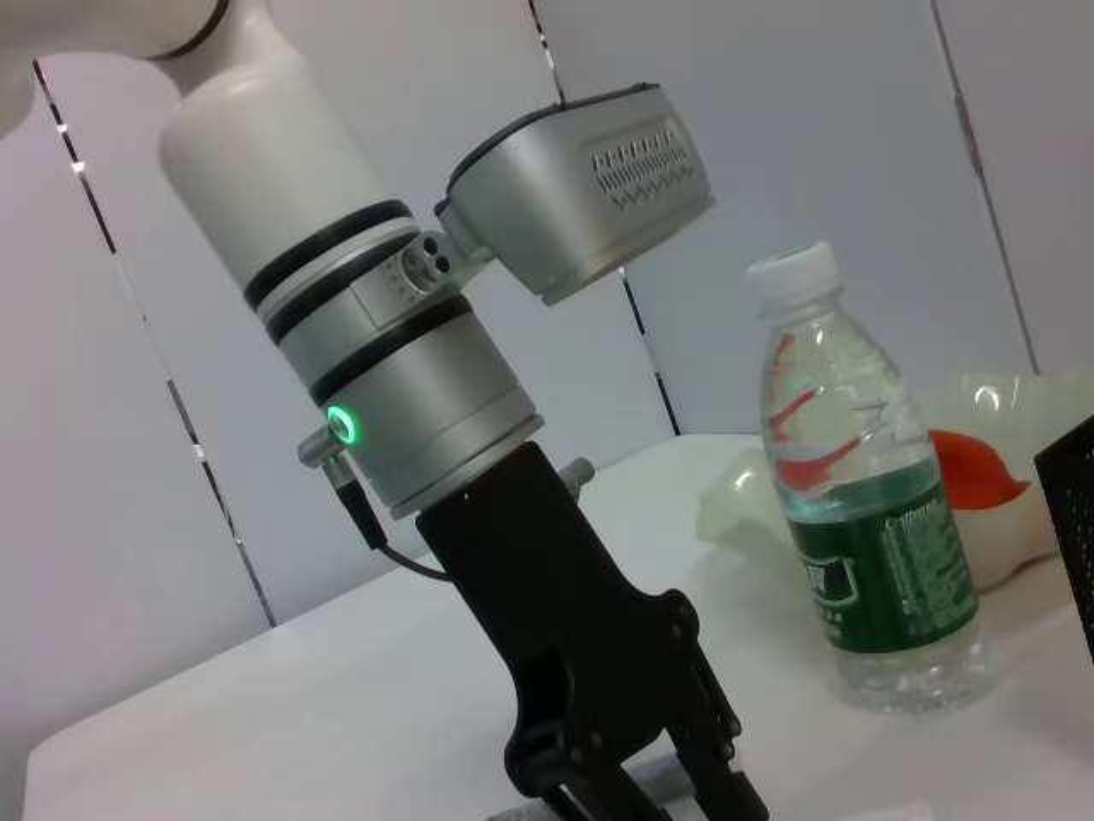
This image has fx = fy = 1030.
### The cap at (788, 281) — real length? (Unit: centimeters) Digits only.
2.8

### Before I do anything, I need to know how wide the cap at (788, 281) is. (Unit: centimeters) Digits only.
1.8

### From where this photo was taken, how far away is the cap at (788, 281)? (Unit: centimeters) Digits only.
36.9

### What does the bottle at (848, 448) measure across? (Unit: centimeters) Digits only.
5.8

